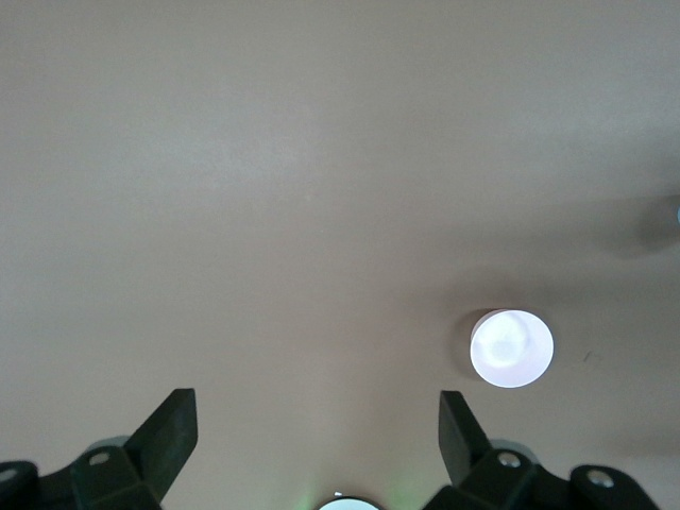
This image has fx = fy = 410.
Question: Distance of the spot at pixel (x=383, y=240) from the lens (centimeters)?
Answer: 62.0 cm

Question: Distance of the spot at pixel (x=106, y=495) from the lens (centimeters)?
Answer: 9.3 cm

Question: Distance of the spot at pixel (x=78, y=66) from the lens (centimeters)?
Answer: 60.2 cm

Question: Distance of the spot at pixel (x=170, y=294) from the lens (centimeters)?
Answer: 65.4 cm

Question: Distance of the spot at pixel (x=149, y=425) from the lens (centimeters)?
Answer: 12.5 cm

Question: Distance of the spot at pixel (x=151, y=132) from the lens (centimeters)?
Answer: 61.2 cm

